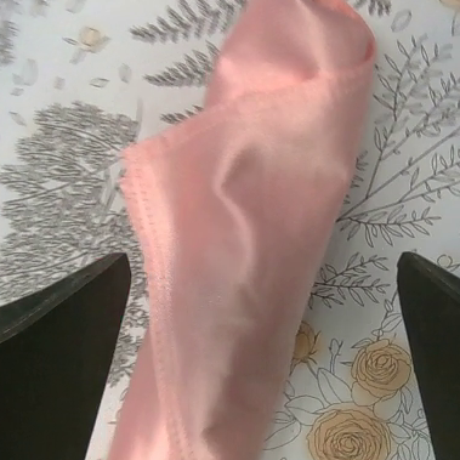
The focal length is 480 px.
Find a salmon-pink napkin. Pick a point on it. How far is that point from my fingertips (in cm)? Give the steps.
Where the fingertips would meet: at (261, 265), depth ≈ 14.9 cm
Salmon-pink napkin: at (234, 193), depth ≈ 17.0 cm
Ahead = object depth − fingertip depth = 17.0 − 14.9 = 2.1 cm
Right of the fingertips ≈ -1.0 cm
Down from the fingertips ≈ -2.3 cm
Total distance = √(ahead² + right² + down²) = √(2.1² + (-1.0)² + (-2.3)²) = 3.3 cm
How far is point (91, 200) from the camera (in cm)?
21.4
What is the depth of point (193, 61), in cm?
19.9
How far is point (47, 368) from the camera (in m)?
0.10
